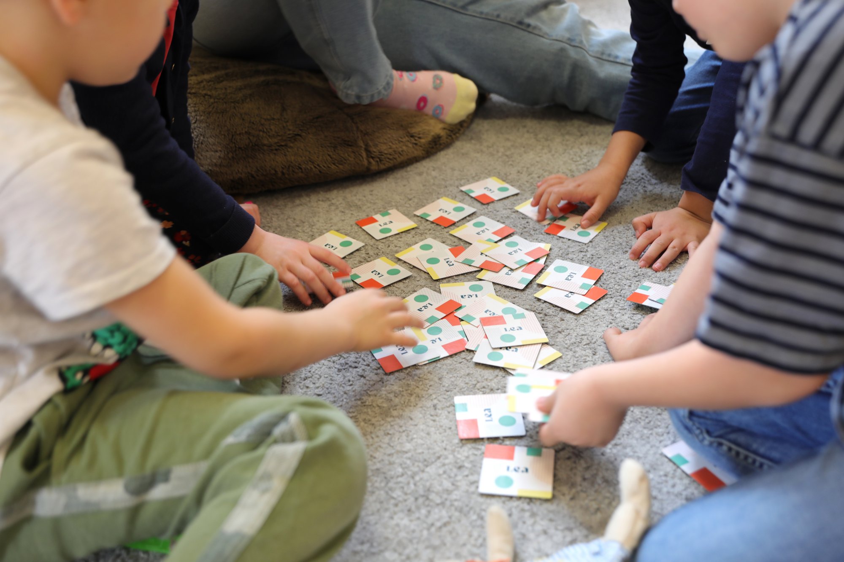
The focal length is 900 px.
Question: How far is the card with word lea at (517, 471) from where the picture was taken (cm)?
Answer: ~76 cm.

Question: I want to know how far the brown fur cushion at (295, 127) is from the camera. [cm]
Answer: ~120 cm.

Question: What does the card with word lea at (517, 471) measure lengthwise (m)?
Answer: ~0.06 m.

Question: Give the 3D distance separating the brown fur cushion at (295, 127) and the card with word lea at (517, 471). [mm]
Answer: ~626 mm.

